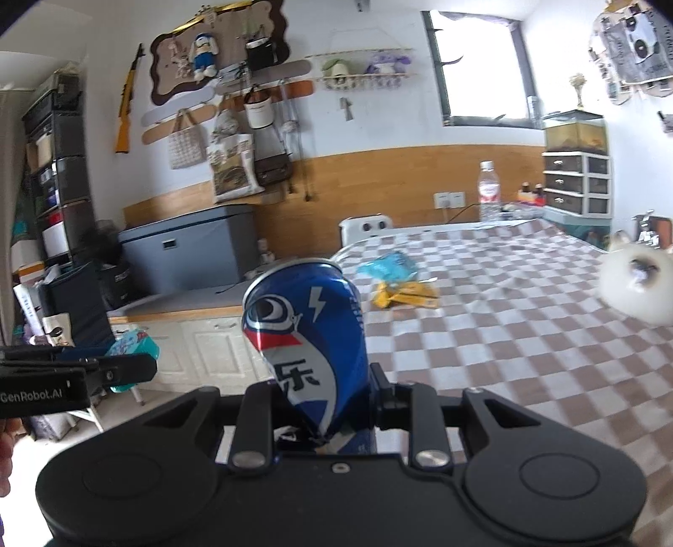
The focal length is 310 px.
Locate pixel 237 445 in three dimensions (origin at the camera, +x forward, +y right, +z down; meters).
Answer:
(0.062, -0.024, 0.035)

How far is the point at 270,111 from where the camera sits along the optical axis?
144.8 cm

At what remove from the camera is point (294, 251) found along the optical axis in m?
1.749

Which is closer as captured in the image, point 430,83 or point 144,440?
point 144,440

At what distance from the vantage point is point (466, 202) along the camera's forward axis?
1.576 metres

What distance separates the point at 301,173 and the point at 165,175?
902 millimetres

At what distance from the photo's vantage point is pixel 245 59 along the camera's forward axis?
1340 mm

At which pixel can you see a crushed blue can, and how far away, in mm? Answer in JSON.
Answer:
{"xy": [309, 337], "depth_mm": 95}

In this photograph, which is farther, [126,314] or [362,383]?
[126,314]

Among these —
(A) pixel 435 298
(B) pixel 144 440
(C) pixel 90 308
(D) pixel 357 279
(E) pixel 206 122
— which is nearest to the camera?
(B) pixel 144 440

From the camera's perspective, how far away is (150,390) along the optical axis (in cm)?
154.1

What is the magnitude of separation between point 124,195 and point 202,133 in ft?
2.452

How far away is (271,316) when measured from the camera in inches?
3.71

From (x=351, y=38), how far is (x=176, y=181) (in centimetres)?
133.7

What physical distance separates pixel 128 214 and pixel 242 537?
7.622 feet

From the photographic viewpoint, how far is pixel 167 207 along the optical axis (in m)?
1.711

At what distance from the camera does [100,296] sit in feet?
3.907

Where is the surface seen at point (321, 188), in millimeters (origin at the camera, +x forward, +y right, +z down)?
(1620, -120, -560)
